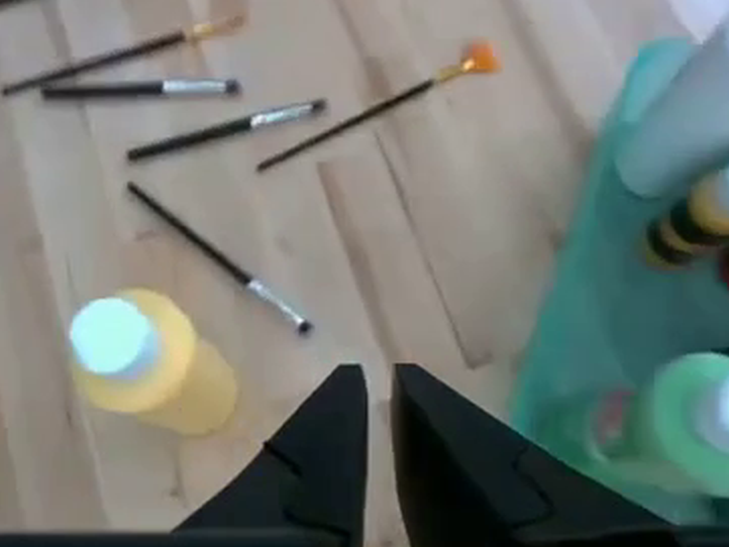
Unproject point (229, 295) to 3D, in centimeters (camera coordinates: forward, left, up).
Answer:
(39.2, 8.2, -1.4)

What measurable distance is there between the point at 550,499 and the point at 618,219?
38.7 centimetres

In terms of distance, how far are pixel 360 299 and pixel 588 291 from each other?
139 mm

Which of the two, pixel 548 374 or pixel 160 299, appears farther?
pixel 548 374

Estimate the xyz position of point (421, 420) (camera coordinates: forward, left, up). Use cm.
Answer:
(8.6, -0.7, -1.9)

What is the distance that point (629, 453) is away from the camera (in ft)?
0.89

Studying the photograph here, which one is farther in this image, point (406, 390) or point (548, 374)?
point (548, 374)

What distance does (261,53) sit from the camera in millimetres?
444

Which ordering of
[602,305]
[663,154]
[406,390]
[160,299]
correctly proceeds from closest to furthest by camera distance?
[406,390]
[160,299]
[663,154]
[602,305]

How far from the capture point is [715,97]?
322mm

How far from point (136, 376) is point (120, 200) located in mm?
209

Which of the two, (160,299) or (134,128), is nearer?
(160,299)

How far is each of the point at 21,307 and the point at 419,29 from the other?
31.7 centimetres

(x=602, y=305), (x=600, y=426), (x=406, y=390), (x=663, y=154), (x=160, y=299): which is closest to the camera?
(x=406, y=390)

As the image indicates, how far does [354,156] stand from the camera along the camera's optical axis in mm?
424

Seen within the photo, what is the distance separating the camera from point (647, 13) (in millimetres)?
467

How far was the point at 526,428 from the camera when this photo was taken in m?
0.38

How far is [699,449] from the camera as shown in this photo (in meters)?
0.24

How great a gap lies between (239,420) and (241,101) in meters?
0.21

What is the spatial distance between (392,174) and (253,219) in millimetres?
93

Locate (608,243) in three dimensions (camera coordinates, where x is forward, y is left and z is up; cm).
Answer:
(41.4, -15.1, 1.9)

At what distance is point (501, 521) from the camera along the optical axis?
0.06 m

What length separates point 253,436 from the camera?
368 mm
